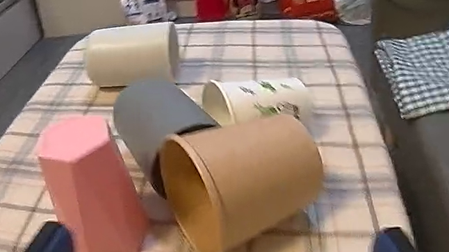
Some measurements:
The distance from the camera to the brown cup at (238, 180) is 25.5 cm.
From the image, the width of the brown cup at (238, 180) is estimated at 7.5 cm.
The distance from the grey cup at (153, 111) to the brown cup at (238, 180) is 11.1 cm.
